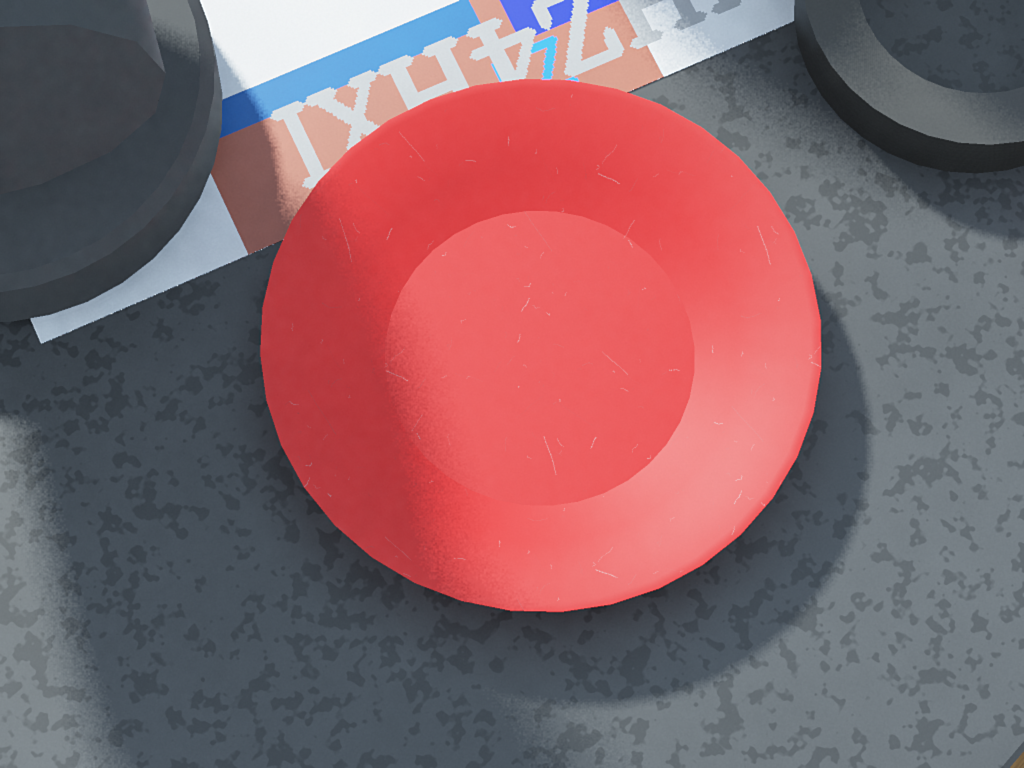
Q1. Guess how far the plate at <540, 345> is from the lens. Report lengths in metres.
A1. 0.835m

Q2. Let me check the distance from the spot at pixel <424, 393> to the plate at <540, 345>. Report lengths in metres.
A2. 0.039m

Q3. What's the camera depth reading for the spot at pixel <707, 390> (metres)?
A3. 0.829m

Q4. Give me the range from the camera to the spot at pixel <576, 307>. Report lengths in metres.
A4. 0.839m

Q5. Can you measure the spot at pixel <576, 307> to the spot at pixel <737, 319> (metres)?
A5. 0.050m

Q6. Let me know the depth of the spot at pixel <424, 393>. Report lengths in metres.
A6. 0.830m

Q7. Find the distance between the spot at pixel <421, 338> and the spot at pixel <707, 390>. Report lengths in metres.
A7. 0.090m

